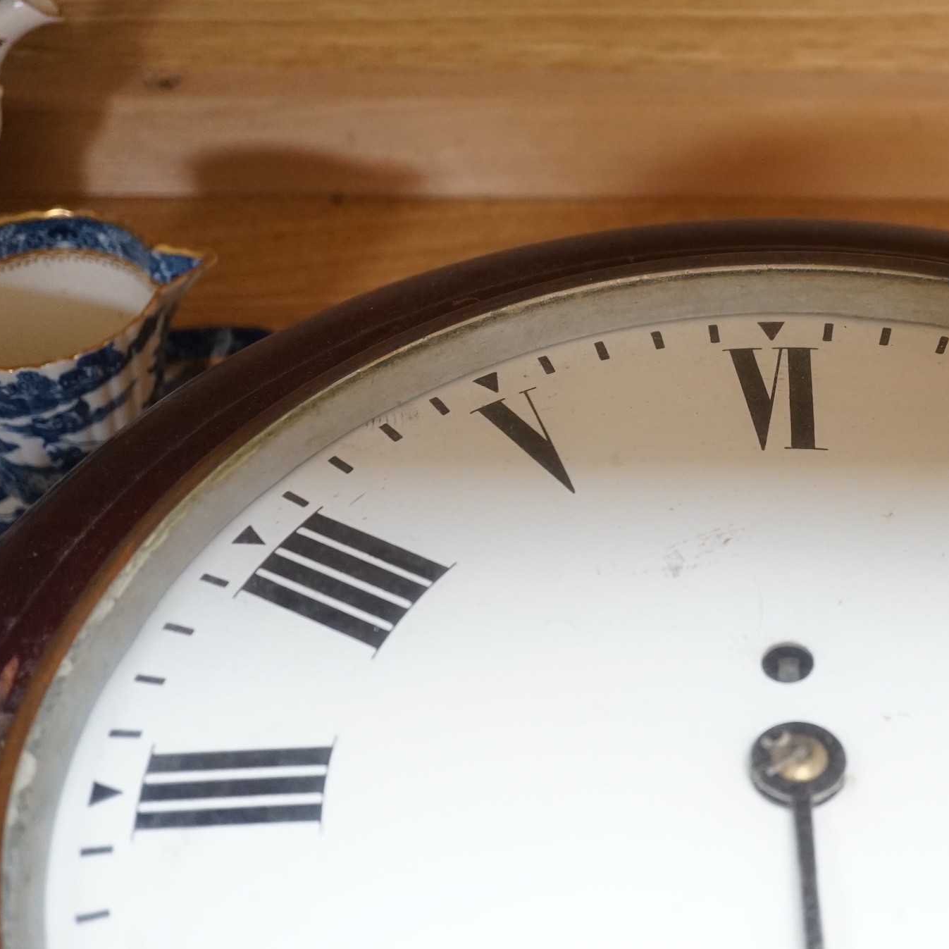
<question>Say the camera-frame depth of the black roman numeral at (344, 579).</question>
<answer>I'd estimate 437 millimetres.</answer>
